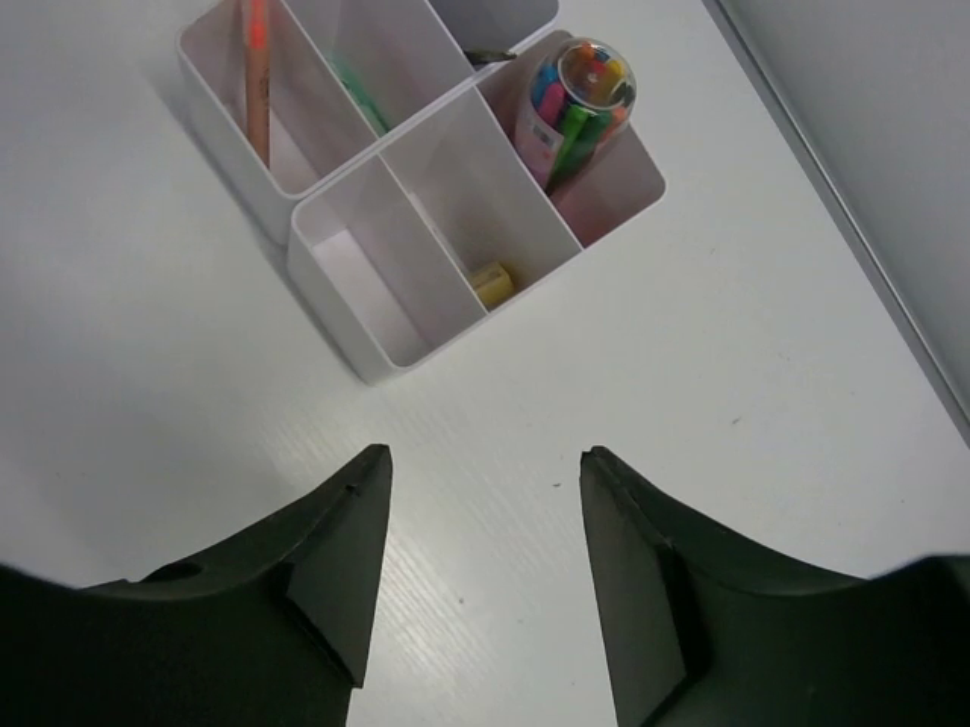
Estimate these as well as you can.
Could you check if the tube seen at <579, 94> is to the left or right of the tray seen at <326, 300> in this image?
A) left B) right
B) right
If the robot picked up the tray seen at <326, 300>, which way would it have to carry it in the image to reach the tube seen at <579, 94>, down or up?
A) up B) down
A) up
